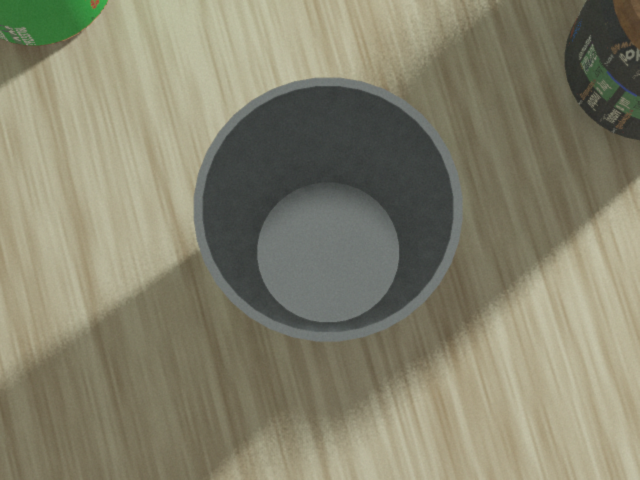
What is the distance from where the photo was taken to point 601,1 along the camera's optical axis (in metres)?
0.469

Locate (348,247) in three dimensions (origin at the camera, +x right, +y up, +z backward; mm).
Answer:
(11, -3, -531)

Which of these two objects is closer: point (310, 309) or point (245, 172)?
point (245, 172)

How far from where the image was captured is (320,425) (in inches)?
20.57

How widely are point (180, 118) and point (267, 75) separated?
40 millimetres

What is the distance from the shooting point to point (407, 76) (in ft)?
1.794

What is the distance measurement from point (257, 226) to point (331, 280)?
0.120ft

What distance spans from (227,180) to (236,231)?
0.031 meters

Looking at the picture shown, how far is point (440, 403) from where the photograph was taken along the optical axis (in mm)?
524

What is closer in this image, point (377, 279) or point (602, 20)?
point (602, 20)

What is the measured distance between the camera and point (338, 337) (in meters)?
0.433

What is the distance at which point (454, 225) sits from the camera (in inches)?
17.30

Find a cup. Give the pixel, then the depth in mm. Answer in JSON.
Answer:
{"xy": [327, 209], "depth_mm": 533}

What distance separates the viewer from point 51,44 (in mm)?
550

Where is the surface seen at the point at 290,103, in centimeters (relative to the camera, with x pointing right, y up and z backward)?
(-1.0, 4.7, -45.7)

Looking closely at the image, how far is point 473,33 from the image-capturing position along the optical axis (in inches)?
21.65

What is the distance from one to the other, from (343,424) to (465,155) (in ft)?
0.394

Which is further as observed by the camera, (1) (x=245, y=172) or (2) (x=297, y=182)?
(2) (x=297, y=182)
